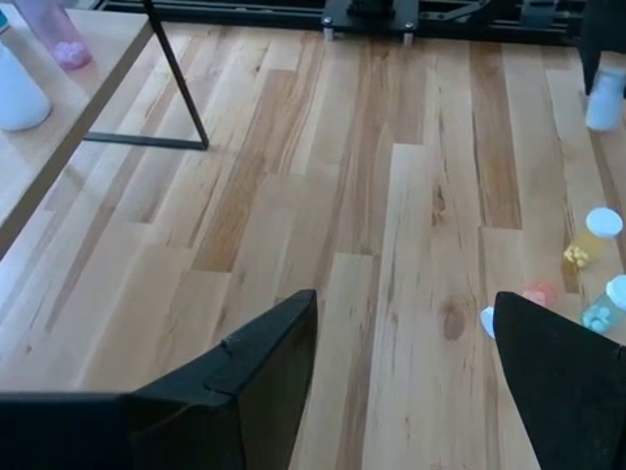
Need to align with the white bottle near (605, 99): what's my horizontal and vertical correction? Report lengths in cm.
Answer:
23.5 cm right / 4.2 cm up
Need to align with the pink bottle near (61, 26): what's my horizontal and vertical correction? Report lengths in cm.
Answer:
22.3 cm left / 9.3 cm up
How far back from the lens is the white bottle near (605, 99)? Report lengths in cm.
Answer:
approximately 45.0 cm
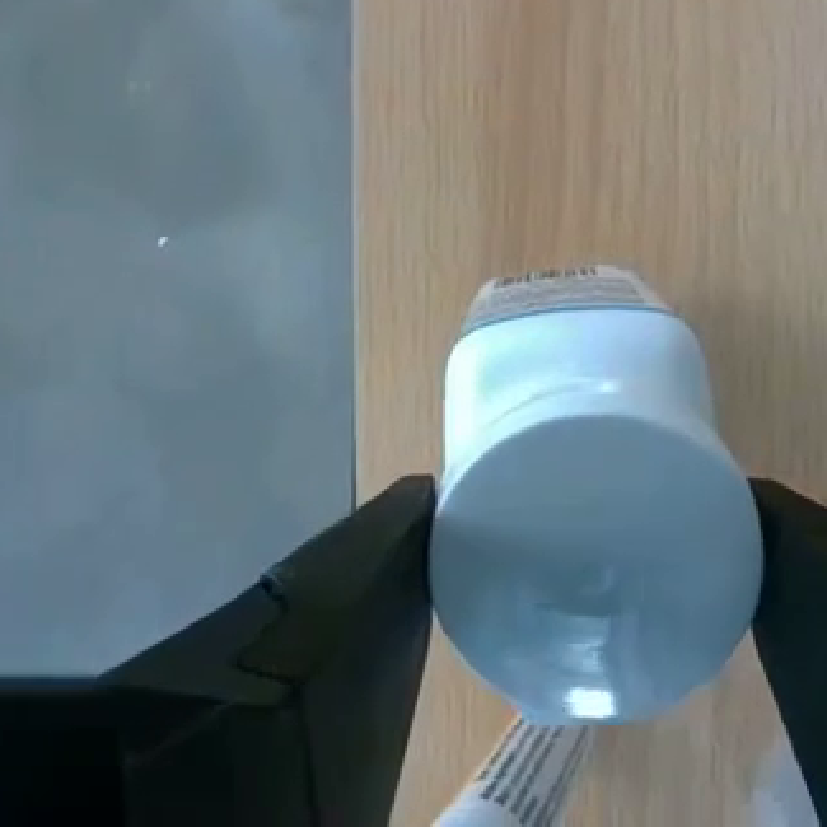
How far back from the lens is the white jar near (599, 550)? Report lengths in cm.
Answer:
approximately 9.1 cm
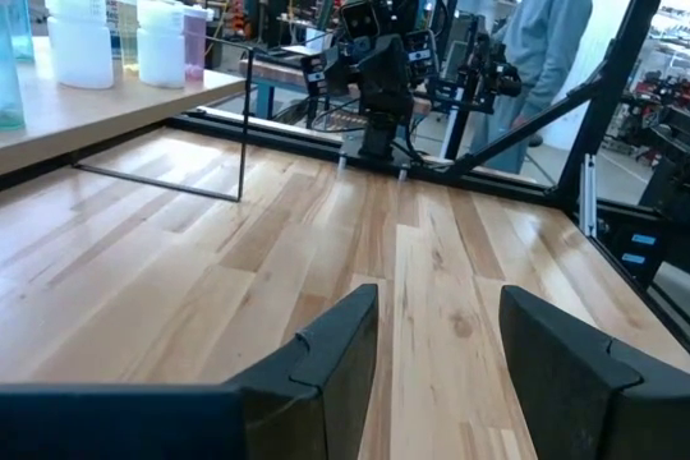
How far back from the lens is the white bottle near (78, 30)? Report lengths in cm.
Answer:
approximately 27.6 cm
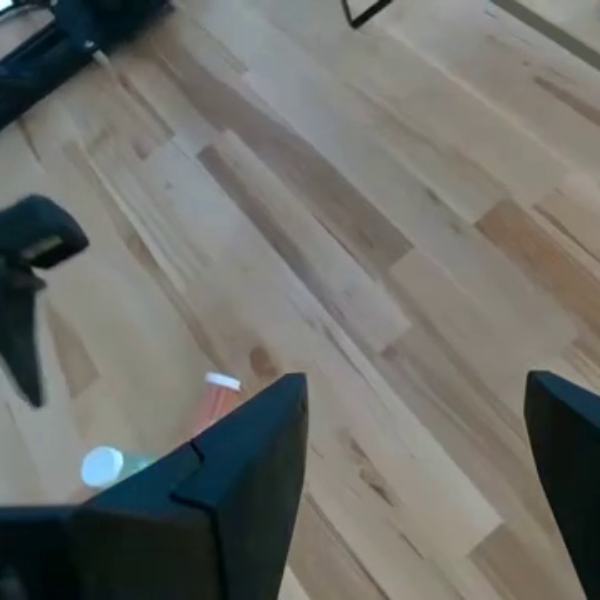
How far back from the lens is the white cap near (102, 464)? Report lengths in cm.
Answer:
approximately 36.1 cm
